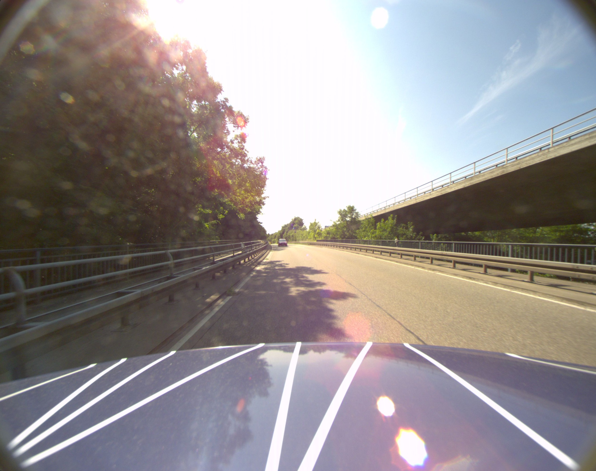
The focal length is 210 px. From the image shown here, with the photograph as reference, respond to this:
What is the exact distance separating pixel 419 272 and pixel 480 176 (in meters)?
12.2

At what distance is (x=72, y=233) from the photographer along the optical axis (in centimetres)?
721

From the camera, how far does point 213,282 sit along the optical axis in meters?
7.26

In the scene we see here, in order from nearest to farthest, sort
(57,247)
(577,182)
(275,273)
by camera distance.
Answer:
(57,247)
(275,273)
(577,182)

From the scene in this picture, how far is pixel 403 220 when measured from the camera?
33.2 metres

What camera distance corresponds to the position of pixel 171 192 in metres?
12.8

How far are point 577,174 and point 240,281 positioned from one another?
21.3m

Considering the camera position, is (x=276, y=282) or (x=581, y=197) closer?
(x=276, y=282)

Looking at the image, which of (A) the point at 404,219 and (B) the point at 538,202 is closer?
(B) the point at 538,202

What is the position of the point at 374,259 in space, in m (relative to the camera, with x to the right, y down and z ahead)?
(5.03, 1.44, 13.95)

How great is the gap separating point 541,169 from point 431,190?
8.53 metres

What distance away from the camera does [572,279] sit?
183 inches

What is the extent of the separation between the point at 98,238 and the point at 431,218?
3155cm

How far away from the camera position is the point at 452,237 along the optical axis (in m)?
68.8

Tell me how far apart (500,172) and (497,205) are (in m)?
6.36

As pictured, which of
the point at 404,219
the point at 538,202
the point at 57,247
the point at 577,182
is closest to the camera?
the point at 57,247

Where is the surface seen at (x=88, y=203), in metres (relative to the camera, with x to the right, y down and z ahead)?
(-6.30, -1.04, 6.27)

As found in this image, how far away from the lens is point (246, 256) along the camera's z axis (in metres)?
11.2

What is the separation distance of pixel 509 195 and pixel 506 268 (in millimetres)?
16810

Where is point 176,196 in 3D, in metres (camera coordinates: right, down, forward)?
(-7.49, -2.55, 12.83)

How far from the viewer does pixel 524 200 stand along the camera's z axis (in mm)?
16567

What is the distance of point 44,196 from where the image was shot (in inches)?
234

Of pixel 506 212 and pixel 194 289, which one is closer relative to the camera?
pixel 194 289
